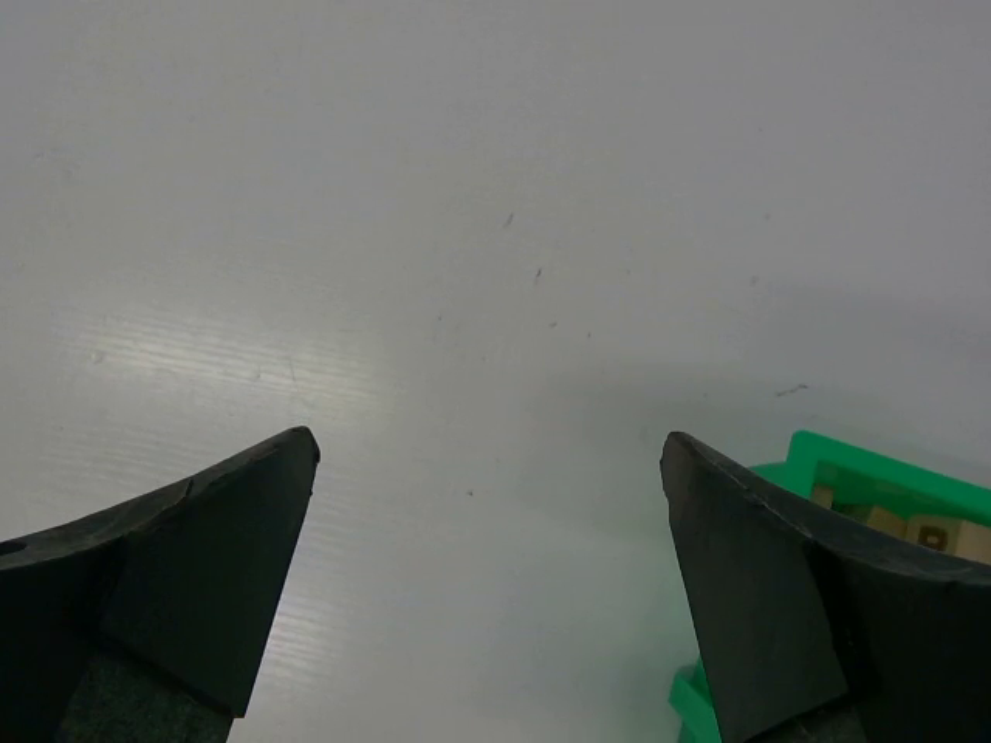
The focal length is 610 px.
(1) Relative to the hand, does the green bin at (867, 472) fall on the left or right?
Solution: right
(2) Please tell me the depth of the green bin at (867, 472) as seen from the camera. In cm, please.
Solution: 24 centimeters
